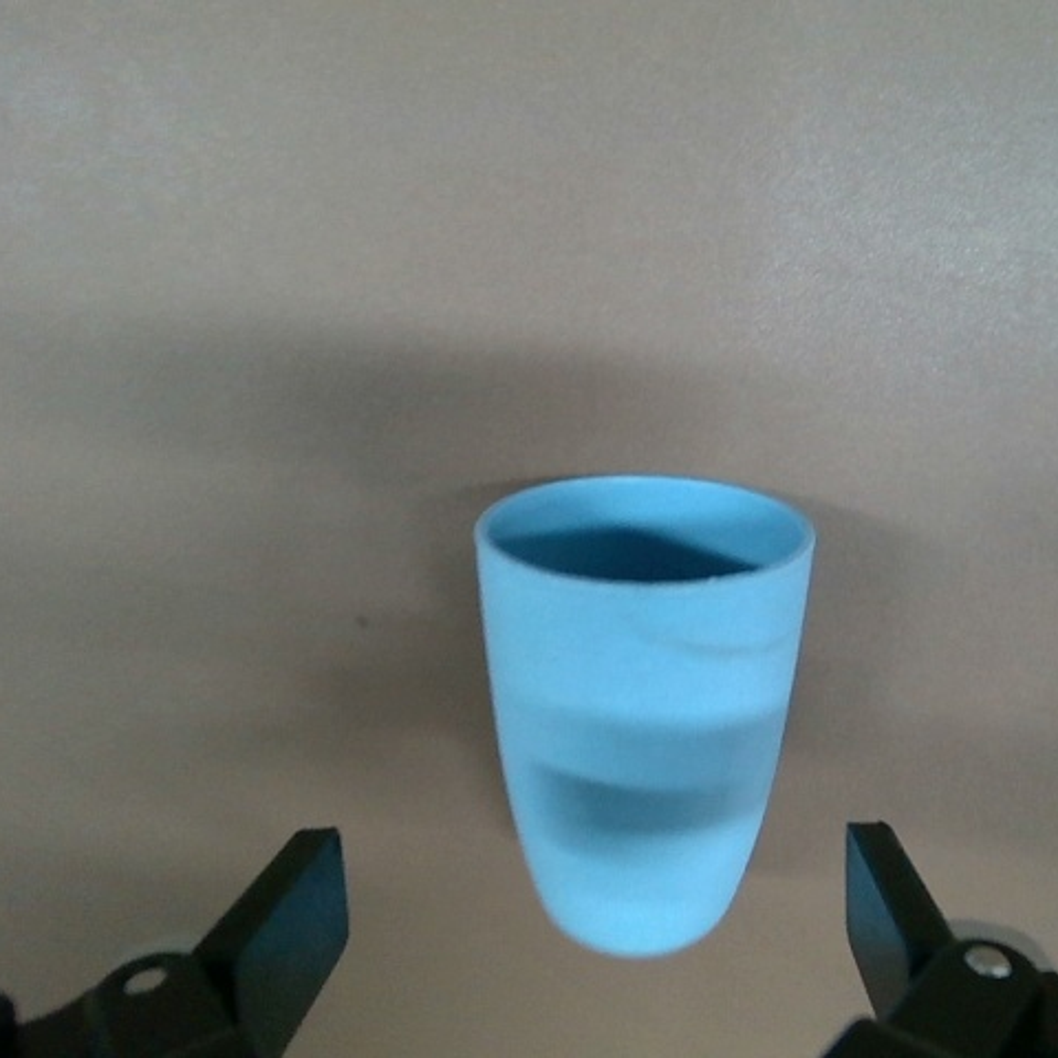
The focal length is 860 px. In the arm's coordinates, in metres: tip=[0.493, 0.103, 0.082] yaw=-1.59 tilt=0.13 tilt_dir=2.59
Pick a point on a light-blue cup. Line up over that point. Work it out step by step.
Light-blue cup: at (640, 596)
Spot straight below the gripper: (611, 775)
Gap right in the image ≈ 0.007 m
Gap up in the image ≈ 0.043 m
Image right, in the arm's axes = (cos(yaw), sin(yaw)) = (cos(-1.59), sin(-1.59)) = (-0.019, -1.000)
Image up, in the arm's axes = (-sin(yaw), cos(yaw)) = (1.000, -0.019)
Move = gap right × image right + gap up × image up = 0.007 × (-0.019, -1.000) + 0.043 × (1.000, -0.019) = (0.043, -0.008) m
New position = tip + move = (0.493, 0.103) + (0.043, -0.008) = (0.536, 0.095) m
Length of the move = √(0.043² + (-0.008)²) = 0.044 m
Lined up before the move (within 0.02 m)? 0.044 ≥ 0.02, so no
